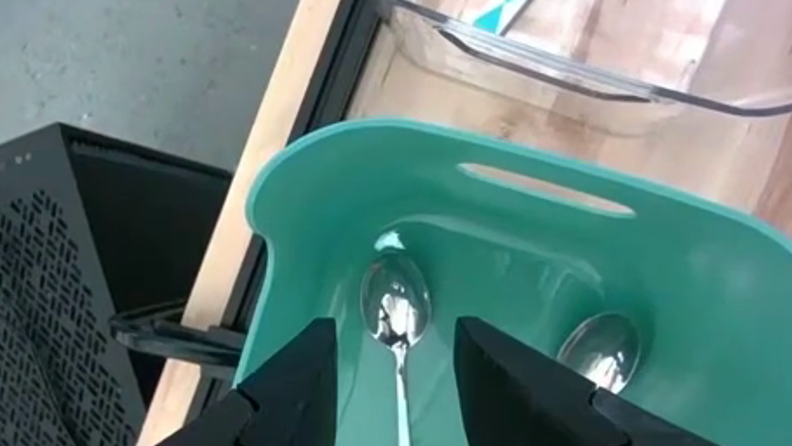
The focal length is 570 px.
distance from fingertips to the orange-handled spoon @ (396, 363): 7.2 inches
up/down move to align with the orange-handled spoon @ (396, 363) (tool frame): 3.9 inches down
